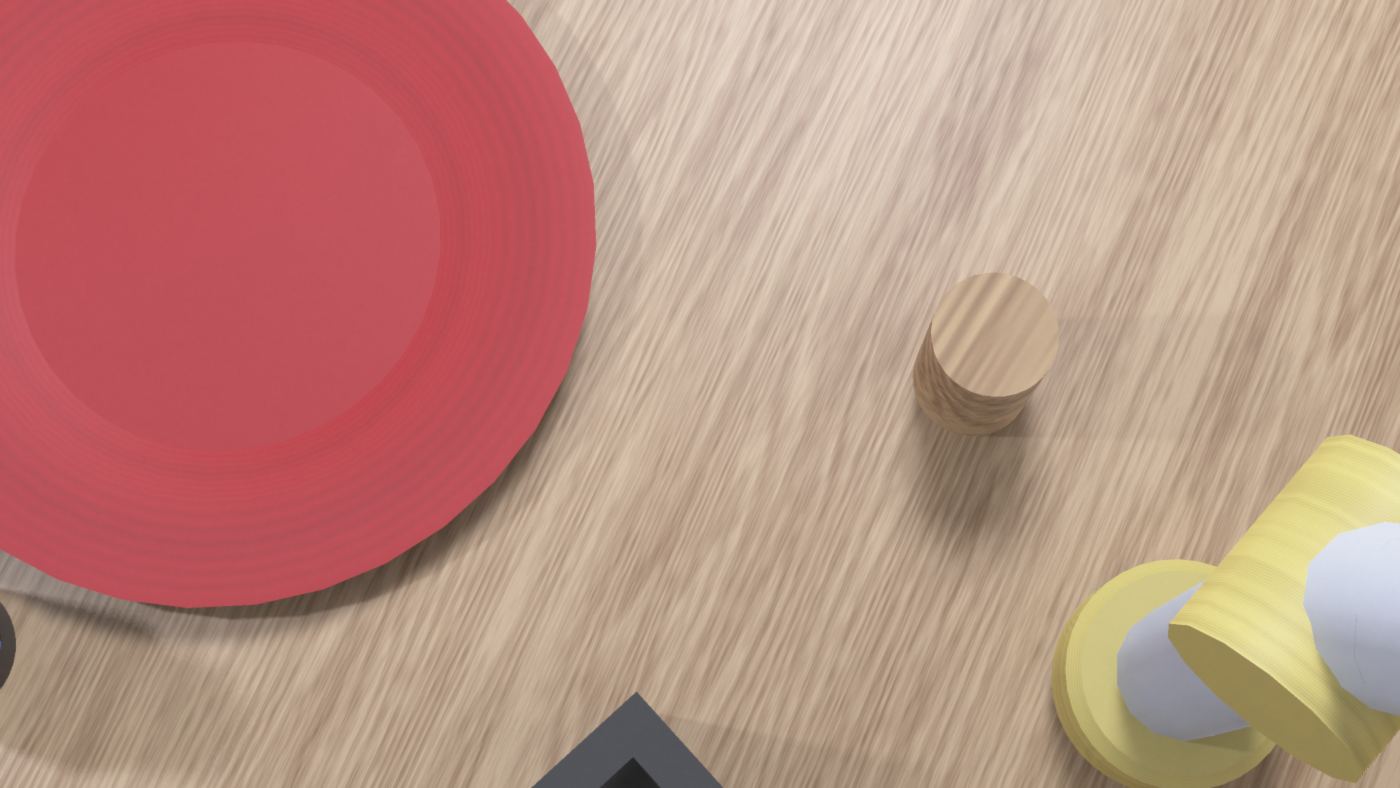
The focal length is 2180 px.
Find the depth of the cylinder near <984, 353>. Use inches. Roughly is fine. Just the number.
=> 25
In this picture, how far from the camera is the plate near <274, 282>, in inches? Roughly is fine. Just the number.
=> 28
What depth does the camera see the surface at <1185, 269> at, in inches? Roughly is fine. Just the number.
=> 28
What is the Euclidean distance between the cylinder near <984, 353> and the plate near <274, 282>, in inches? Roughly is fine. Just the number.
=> 9
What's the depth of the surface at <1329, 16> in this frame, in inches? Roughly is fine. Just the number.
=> 29
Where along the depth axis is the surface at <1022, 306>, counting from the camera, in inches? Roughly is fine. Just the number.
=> 25
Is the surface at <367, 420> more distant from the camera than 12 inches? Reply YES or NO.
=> YES
